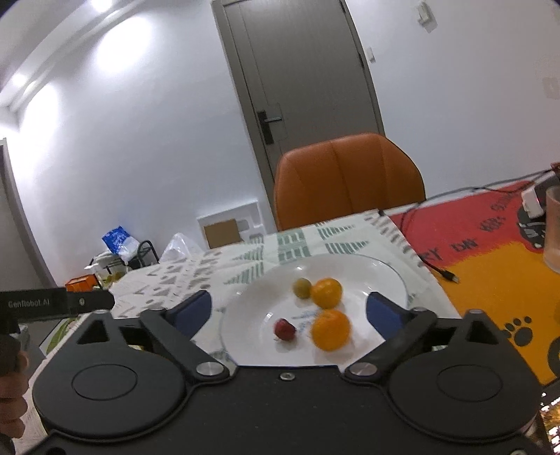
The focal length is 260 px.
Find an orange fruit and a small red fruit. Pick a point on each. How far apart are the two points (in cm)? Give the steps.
Orange fruit: at (331, 327), depth ≈ 24.0 cm
Small red fruit: at (284, 330), depth ≈ 26.1 cm
Gap in the image plane ≈ 4.7 cm
Depth gap = 26.1 - 24.0 = 2.1 cm
Distance = √(gap in the image plane² + depth gap²) = √(4.7² + 2.1²) = 5.1 cm
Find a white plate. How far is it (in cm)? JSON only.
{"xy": [249, 340], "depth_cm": 26.8}
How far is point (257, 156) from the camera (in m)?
1.660
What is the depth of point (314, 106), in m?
1.543
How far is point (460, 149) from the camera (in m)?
0.847
